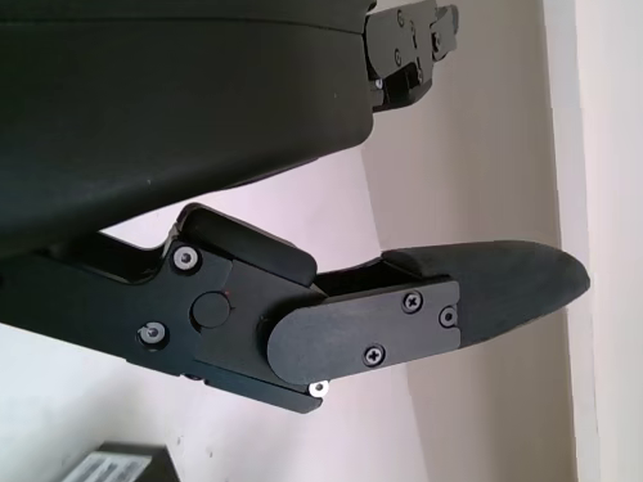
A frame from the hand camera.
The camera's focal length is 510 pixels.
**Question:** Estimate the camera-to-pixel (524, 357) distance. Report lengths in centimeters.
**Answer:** 60.7 centimetres.

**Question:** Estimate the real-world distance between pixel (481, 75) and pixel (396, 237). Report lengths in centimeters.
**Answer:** 20.7 centimetres.

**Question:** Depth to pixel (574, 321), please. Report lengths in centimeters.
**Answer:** 54.9 centimetres.

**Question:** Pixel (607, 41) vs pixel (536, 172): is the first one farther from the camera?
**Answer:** Nope.

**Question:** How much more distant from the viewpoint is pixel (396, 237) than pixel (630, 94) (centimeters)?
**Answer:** 15.7 centimetres.

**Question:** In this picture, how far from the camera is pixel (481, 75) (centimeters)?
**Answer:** 51.5 centimetres.

